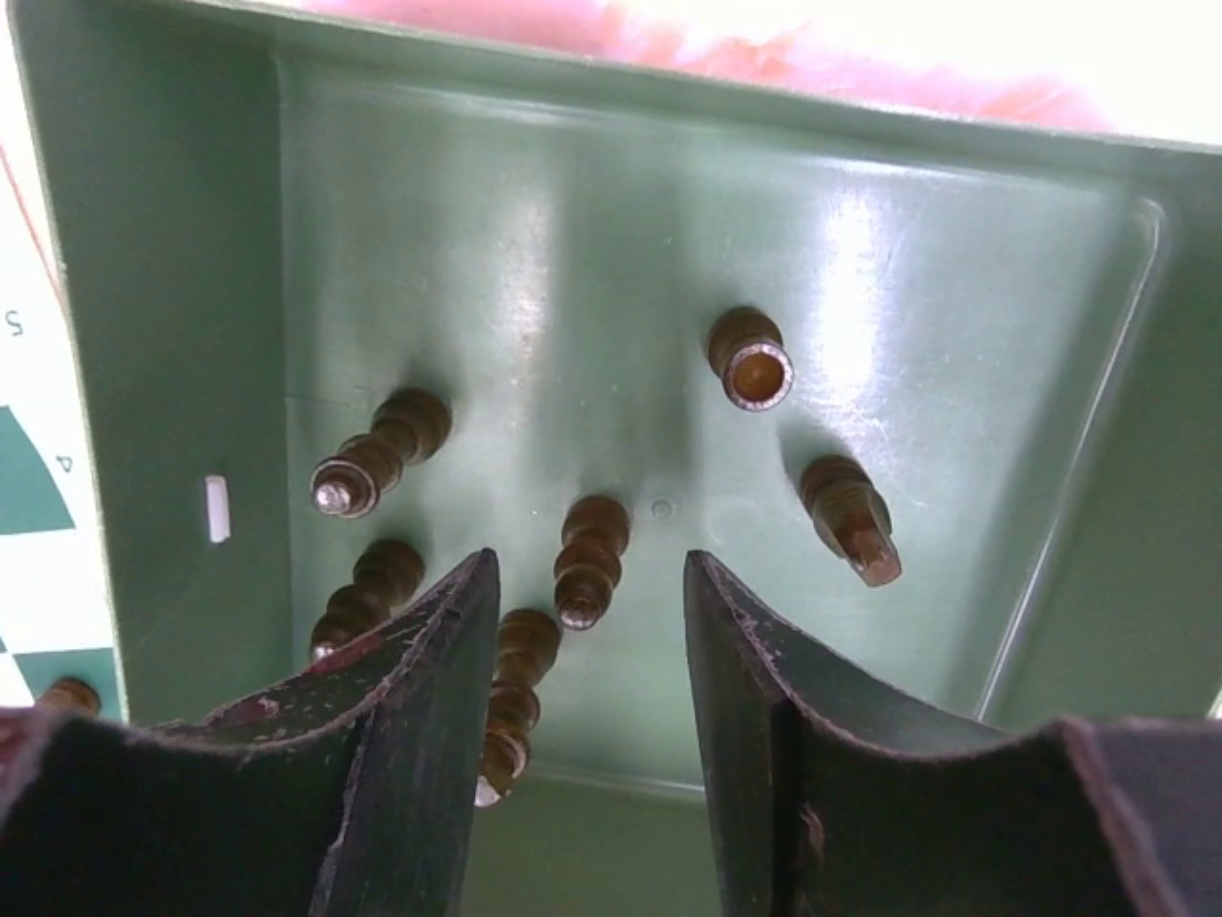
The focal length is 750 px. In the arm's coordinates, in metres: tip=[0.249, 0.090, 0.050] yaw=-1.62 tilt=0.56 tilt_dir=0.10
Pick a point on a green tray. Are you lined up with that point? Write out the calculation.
Green tray: pixel (575, 230)
Going straight down, the gripper lands at: (603, 519)
Error right in the picture ≈ -0.008 m
Error up in the picture ≈ 0.064 m
Picture right, in the arm's axes = (cos(yaw), sin(yaw)) = (cos(-1.62), sin(-1.62)) = (-0.049, -0.999)
Picture up, in the arm's axes = (-sin(yaw), cos(yaw)) = (0.999, -0.049)
Move = error right × picture right + error up × picture up = -0.008 × (-0.049, -0.999) + 0.064 × (0.999, -0.049) = (0.064, 0.005) m
Goal = tip + move = (0.249, 0.090) + (0.064, 0.005) = (0.313, 0.095) m
Distance to move = √(0.064² + 0.005²) = 0.064 m
Lined up (within 0.02 m)? 0.064 ≥ 0.02, so no
